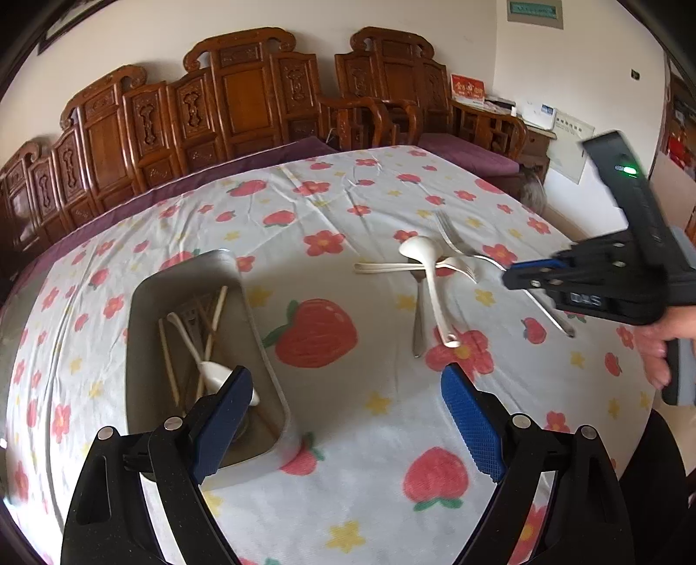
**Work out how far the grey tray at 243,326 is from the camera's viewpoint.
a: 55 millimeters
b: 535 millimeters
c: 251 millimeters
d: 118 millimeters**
c

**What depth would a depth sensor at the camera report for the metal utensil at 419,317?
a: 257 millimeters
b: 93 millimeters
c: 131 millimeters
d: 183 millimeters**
a

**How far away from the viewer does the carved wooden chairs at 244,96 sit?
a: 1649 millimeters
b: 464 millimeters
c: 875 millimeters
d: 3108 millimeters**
c

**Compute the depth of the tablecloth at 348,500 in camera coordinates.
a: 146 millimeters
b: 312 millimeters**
a

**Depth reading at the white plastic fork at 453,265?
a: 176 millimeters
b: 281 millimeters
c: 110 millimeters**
b

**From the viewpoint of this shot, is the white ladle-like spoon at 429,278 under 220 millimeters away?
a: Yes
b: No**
b

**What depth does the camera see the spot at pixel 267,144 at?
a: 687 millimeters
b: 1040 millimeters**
b

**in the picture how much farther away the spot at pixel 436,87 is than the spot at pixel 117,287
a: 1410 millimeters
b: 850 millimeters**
b

